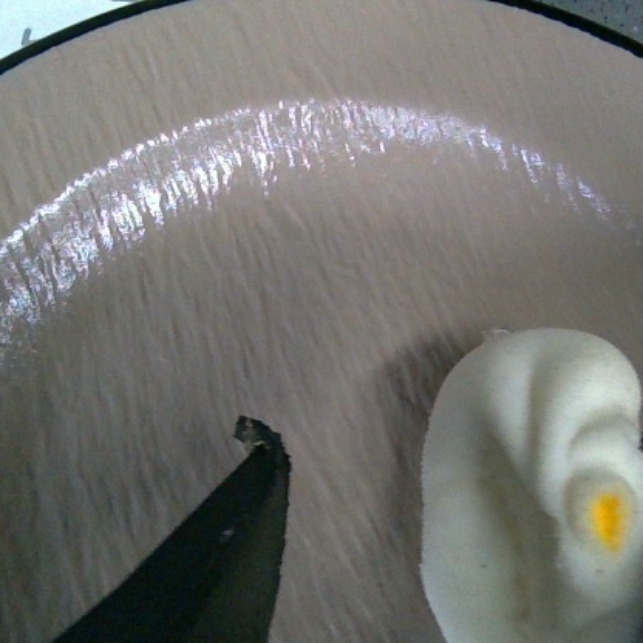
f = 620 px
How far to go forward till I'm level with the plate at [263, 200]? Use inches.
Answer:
2.5
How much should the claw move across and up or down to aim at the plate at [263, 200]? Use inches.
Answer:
left 1.5, up 0.9
